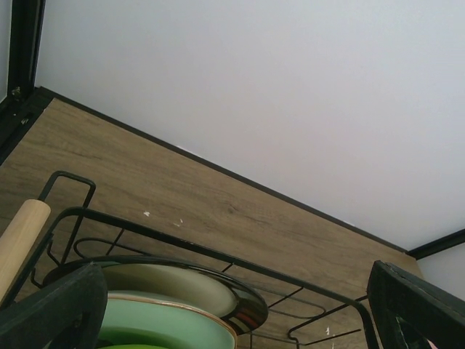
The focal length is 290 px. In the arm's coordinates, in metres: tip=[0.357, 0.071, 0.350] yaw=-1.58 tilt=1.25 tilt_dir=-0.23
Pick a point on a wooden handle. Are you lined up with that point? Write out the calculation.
Wooden handle: pixel (19, 235)
Where the gripper would land if lowered straight down: below the image
Error right in the image ≈ -0.083 m
Error up in the image ≈ 0.059 m
Image right, in the arm's axes = (cos(yaw), sin(yaw)) = (cos(-1.58), sin(-1.58)) = (-0.009, -1.000)
Image up, in the arm's axes = (-sin(yaw), cos(yaw)) = (1.000, -0.009)
Move = error right * image right + error up * image up = -0.083 * (-0.009, -1.000) + 0.059 * (1.000, -0.009) = (0.060, 0.082) m
Goal = tip + move = (0.357, 0.071) + (0.060, 0.082) = (0.417, 0.153) m
Length of the move = sqrt(0.060^2 + 0.082^2) = 0.102 m
Lined up (within 0.02 m)? 0.102 >= 0.02, so no
